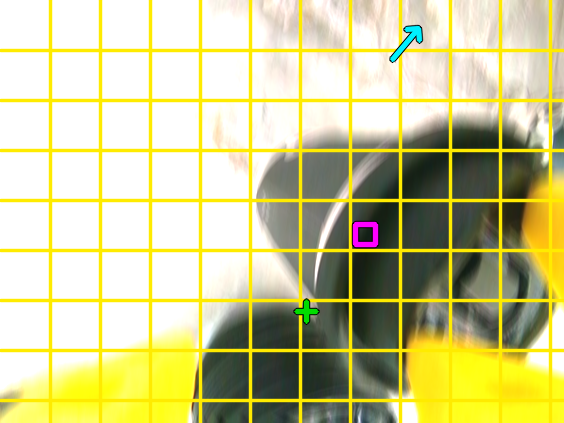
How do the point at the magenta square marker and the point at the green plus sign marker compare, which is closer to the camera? Out of the point at the magenta square marker and the point at the green plus sign marker, closest to the camera is the point at the magenta square marker.
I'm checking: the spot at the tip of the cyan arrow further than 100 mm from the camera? Yes.
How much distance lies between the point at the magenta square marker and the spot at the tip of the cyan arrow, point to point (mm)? The actual distance between the point at the magenta square marker and the spot at the tip of the cyan arrow is close to 168 mm.
